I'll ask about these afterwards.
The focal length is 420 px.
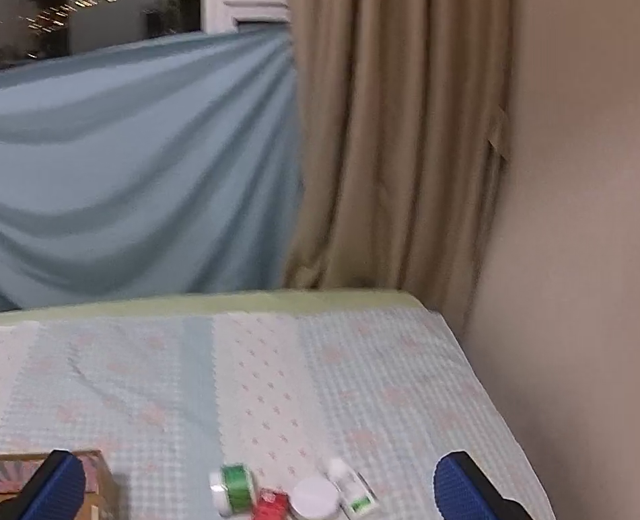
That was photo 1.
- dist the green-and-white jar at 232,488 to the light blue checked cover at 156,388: 28.4 cm
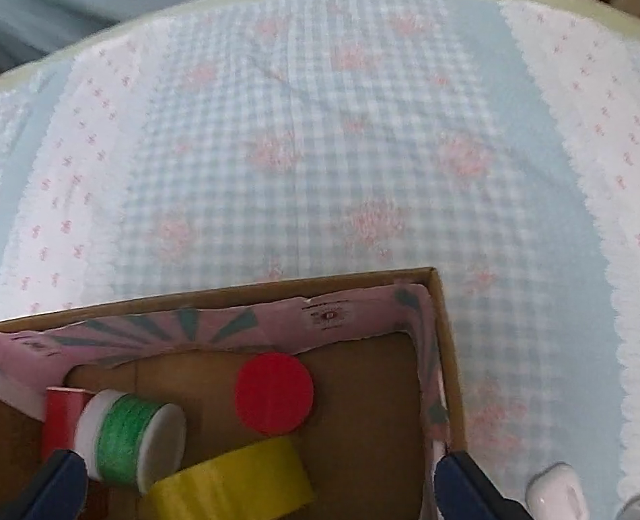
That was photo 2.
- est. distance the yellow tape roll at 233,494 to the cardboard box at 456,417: 11.4 cm
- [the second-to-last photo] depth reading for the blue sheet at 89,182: 92.0 cm
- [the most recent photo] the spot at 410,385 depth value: 26.6 cm
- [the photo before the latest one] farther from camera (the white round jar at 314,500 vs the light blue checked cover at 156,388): the light blue checked cover
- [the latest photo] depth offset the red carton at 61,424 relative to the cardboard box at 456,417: 6.8 cm
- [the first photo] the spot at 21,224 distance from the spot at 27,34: 53.9 cm
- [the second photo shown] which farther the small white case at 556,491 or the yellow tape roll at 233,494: the small white case
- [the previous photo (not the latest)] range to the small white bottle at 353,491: 51.6 cm
